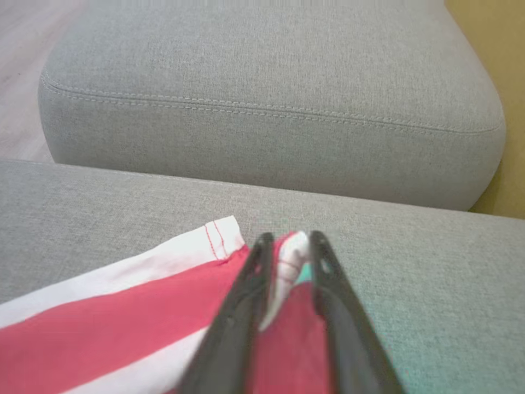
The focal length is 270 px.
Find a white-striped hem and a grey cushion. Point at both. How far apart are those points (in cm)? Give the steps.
White-striped hem: at (223, 237), depth ≈ 13.7 cm
Grey cushion: at (266, 109), depth ≈ 27.0 cm
Difference across the image ≈ 12.0 cm
Depth difference = 27.0 - 13.7 = 13.3 cm
Distance = √(difference across the image² + depth difference²) = √(12.0² + 13.3²) = 17.9 cm
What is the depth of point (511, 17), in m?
0.36
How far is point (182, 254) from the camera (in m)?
0.13
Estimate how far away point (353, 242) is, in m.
0.15
